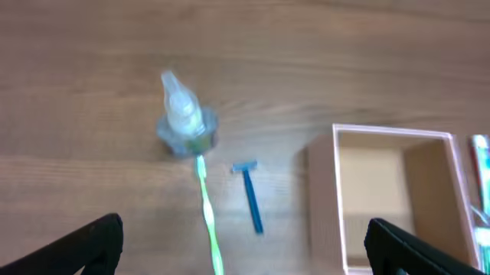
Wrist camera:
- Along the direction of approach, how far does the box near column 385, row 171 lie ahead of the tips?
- 30.4 cm from the fingertips.
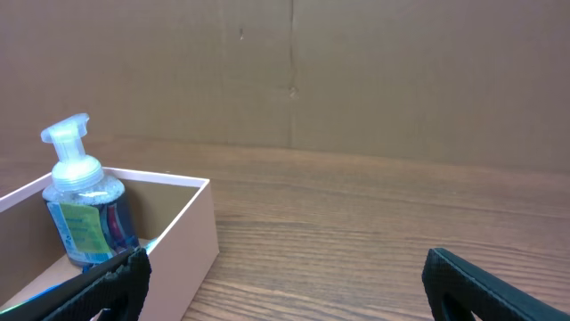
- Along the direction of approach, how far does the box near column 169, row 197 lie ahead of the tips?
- 21.3 cm from the fingertips.
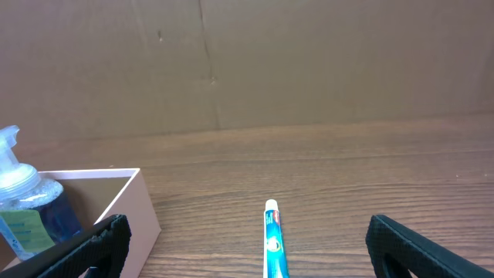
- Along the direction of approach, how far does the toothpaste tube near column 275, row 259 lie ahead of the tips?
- 12.2 cm from the fingertips.
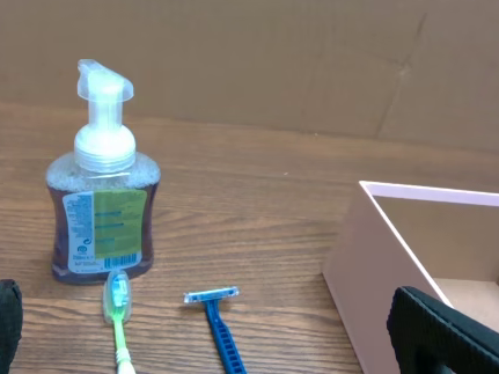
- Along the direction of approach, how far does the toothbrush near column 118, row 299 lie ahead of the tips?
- 13.6 cm from the fingertips.
